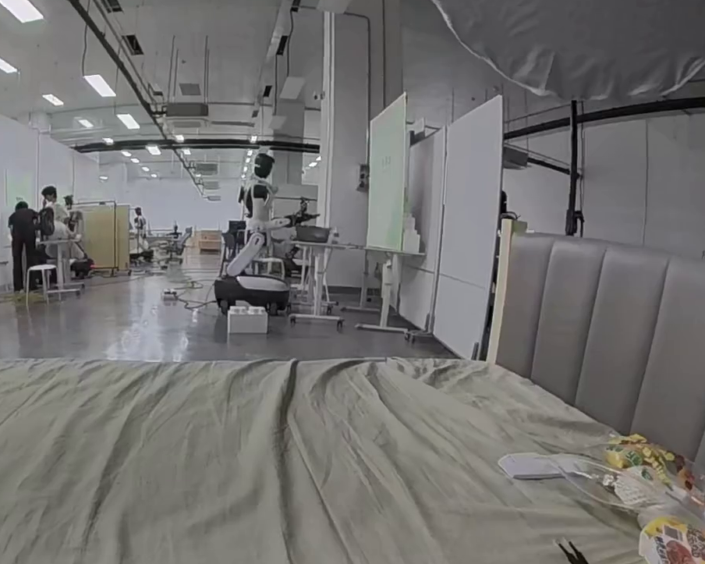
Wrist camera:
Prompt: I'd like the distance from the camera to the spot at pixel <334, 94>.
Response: 597.6 centimetres

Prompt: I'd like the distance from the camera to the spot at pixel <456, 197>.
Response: 328.7 centimetres

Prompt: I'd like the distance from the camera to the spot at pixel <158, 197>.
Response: 710.1 centimetres

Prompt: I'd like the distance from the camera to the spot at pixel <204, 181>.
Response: 728.6 centimetres

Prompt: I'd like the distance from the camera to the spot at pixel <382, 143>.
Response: 439.7 centimetres

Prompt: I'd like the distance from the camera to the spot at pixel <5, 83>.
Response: 575.4 centimetres

